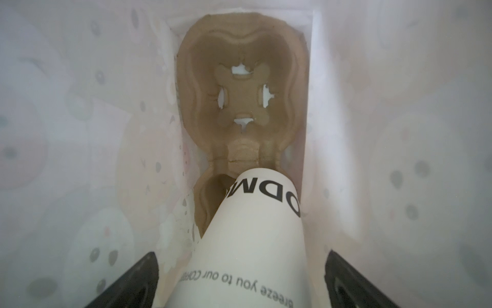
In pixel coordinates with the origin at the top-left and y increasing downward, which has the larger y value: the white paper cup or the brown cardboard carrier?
The white paper cup.
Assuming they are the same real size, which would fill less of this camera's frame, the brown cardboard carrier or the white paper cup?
The brown cardboard carrier.
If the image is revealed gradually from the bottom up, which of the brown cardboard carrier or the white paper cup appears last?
The brown cardboard carrier.
